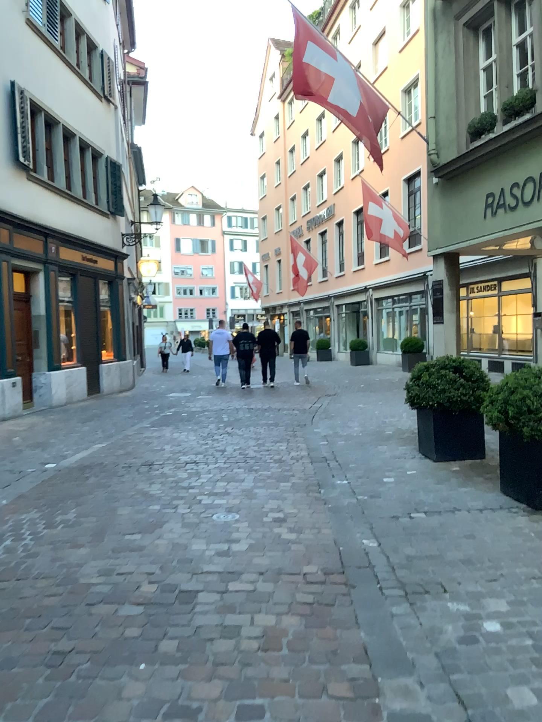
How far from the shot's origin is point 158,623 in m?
2.63

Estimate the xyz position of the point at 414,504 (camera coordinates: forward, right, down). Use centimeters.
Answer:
(441, 106, 111)

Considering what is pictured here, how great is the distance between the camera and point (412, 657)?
2.40 metres

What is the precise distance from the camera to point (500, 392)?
444 centimetres

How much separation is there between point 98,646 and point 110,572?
0.79 meters

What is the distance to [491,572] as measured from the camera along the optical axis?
3.17 m

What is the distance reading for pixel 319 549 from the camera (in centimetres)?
356

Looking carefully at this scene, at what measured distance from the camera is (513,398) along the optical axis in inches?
163

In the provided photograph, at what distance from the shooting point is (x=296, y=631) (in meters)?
2.58

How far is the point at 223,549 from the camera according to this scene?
11.6ft

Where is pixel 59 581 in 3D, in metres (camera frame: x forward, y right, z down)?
(3.13, -1.10, 1.19)

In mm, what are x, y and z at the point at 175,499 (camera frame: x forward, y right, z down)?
(4566, -719, 1109)

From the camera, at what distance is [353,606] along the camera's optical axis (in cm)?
284

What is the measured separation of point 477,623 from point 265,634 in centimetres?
93
